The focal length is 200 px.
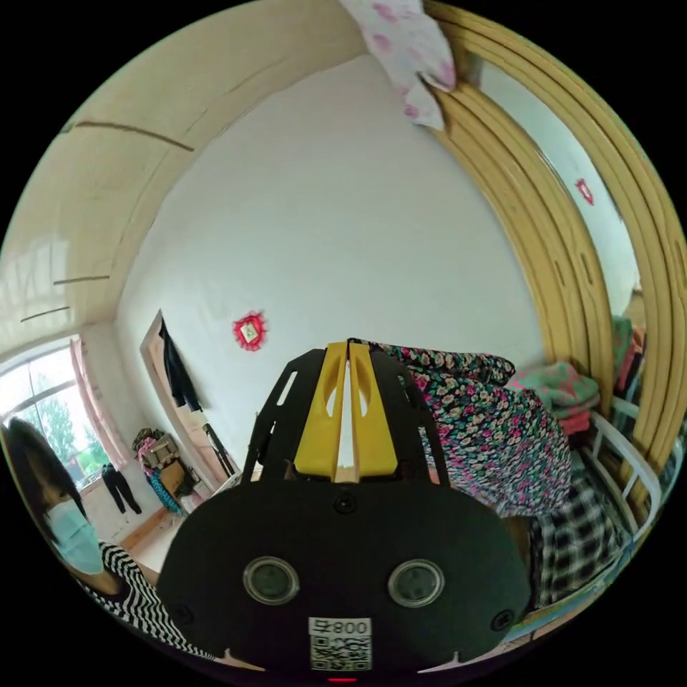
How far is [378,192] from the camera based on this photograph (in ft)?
2.380

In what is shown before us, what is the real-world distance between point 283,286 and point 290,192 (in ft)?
1.639

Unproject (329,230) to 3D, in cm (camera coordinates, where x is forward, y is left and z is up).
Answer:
(82.6, 7.2, 54.4)

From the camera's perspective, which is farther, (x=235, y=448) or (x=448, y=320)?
(x=235, y=448)

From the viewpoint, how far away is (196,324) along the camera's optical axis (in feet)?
3.945

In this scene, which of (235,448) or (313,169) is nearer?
(313,169)

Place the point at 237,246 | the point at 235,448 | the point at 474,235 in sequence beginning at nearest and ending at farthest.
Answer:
the point at 474,235 < the point at 237,246 < the point at 235,448

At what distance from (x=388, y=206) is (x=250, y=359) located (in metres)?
1.086

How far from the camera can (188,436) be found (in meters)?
1.886

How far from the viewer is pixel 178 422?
6.055ft

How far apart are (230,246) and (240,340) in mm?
568

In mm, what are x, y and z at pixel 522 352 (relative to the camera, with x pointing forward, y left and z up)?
(717, -815, -13)

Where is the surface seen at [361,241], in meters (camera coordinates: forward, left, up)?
(0.804, -0.071, 0.470)

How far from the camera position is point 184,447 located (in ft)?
5.999

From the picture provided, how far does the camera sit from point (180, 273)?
114.9 cm

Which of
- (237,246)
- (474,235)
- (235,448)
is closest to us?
(474,235)

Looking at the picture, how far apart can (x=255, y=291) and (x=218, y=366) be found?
0.624 m

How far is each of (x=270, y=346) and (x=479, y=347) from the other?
3.396ft

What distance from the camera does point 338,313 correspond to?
2.996 feet

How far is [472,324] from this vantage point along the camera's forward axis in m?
0.762

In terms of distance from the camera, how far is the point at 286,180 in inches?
31.87

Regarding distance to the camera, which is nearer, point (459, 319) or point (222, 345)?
point (459, 319)

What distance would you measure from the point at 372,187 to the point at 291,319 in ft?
2.416
